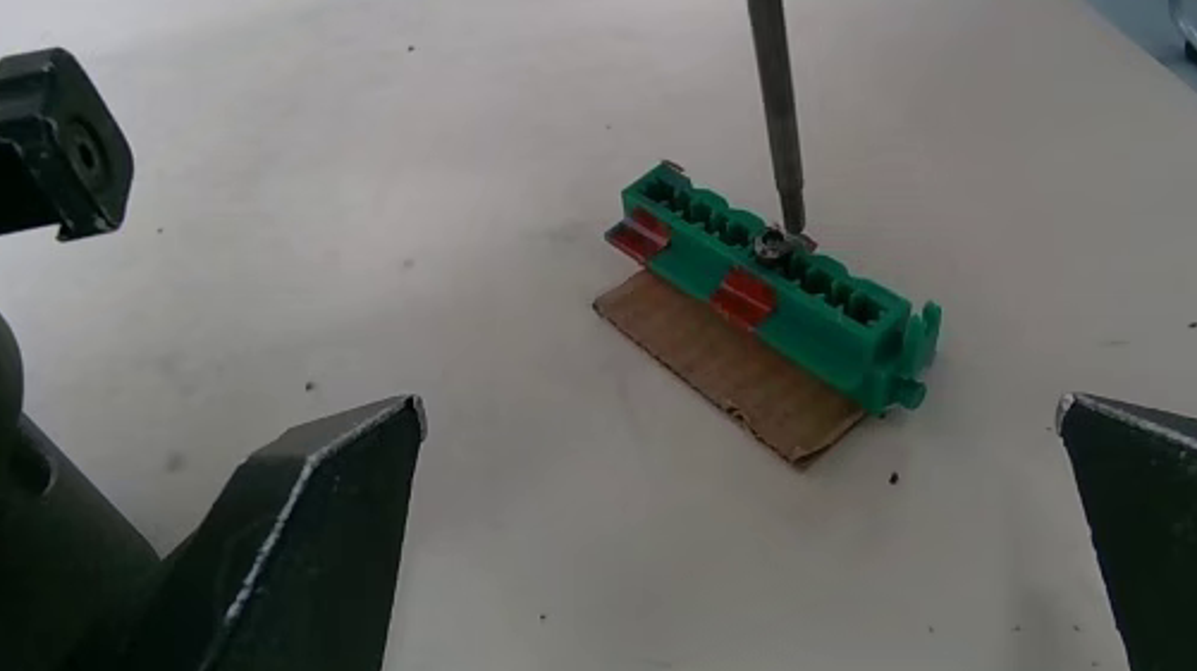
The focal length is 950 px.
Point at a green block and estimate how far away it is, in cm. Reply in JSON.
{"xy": [839, 323], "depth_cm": 11.6}
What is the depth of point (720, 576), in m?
0.111
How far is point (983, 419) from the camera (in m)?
0.122
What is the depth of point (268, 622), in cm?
6.4
